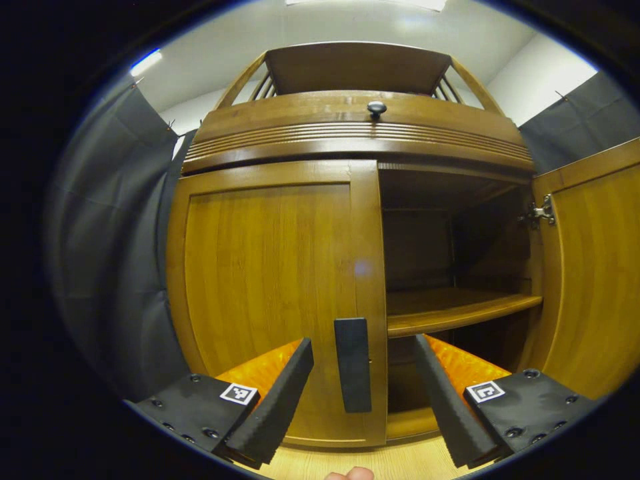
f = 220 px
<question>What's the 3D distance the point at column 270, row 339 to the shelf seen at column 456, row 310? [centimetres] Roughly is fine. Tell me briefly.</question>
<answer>Roughly 26 centimeters in a straight line.</answer>
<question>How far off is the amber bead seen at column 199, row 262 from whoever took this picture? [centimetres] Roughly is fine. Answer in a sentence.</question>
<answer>I'd need a view that shows the amber bead, and this one doesn't.</answer>
